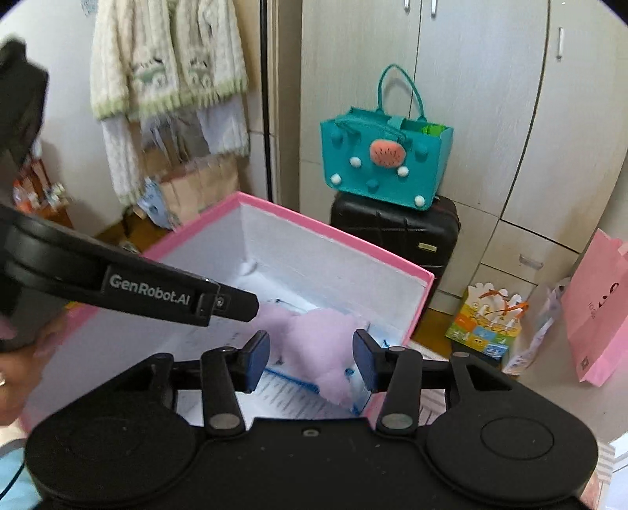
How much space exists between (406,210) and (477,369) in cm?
70.3

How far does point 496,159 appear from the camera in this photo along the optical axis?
26.18 inches

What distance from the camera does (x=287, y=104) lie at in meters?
0.961

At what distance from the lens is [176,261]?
247 millimetres

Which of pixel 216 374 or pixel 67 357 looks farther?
pixel 67 357

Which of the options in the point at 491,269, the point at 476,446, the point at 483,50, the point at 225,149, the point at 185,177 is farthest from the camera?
the point at 225,149

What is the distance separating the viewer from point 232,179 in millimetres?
1139

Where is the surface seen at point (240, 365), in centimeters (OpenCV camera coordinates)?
(-2.6, 3.4, 10.2)

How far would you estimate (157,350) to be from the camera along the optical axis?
0.868 feet

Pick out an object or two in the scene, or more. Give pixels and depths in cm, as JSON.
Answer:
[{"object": "black suitcase", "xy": [397, 232], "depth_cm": 72.5}, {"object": "teal felt bag", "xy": [385, 157], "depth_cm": 61.8}]

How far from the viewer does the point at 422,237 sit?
70.6 centimetres

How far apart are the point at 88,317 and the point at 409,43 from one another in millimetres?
876

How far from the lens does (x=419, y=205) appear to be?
2.237 ft

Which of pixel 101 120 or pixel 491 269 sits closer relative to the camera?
pixel 101 120

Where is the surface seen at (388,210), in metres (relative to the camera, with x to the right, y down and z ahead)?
(0.202, -0.158, 0.726)

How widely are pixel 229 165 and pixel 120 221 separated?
2.779ft

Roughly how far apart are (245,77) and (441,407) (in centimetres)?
108.9

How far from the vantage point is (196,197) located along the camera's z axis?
3.430 ft
